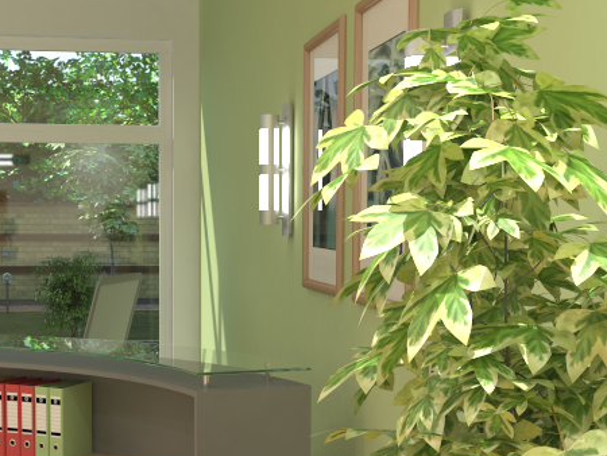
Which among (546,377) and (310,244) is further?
(310,244)

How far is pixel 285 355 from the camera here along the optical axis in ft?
18.0

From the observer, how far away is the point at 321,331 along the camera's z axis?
4.67 m

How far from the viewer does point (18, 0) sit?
9.08 m

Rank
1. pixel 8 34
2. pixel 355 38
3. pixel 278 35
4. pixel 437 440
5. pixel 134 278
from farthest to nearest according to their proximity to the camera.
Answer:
pixel 8 34, pixel 134 278, pixel 278 35, pixel 355 38, pixel 437 440

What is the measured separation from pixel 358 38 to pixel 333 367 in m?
1.22

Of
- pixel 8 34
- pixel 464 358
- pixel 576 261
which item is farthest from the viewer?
pixel 8 34

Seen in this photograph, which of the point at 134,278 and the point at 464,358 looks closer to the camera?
the point at 464,358

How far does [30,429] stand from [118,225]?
5.06 meters

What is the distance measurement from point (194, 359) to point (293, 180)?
1456mm

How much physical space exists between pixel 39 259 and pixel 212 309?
1.66 meters

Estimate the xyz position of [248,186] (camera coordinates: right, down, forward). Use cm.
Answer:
(-30, -23, 665)

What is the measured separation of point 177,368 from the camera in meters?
3.81

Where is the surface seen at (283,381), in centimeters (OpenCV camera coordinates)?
(-6, 51, 395)

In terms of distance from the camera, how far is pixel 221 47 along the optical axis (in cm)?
788

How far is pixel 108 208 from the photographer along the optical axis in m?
9.34

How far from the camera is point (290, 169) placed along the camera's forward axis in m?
5.30

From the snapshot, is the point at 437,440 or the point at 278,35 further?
the point at 278,35

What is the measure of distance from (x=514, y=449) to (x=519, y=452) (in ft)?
0.04

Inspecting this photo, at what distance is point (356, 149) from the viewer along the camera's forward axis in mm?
1599

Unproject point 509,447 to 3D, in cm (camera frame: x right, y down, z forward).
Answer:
(27, 29, 155)

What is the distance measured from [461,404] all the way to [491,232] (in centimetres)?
28

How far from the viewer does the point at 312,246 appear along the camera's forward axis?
191 inches
